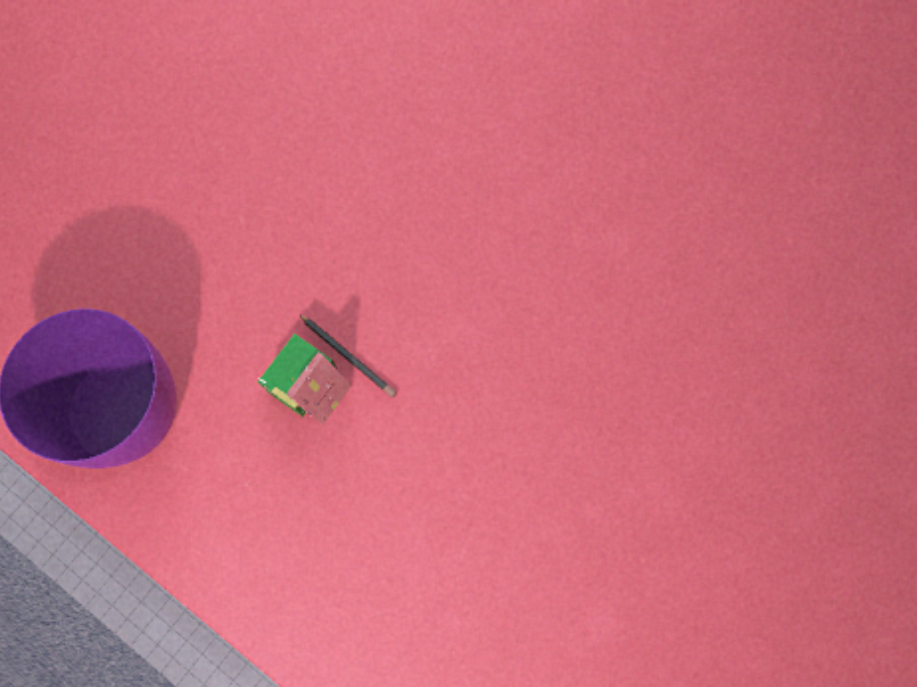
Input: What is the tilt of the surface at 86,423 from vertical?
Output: 90 deg
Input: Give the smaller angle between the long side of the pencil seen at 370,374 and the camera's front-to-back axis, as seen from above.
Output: 47 deg
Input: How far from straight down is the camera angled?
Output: 16 deg
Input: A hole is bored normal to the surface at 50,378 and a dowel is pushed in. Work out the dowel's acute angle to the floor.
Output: 12 deg
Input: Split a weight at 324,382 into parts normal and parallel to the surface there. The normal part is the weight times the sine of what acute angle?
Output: 18 deg
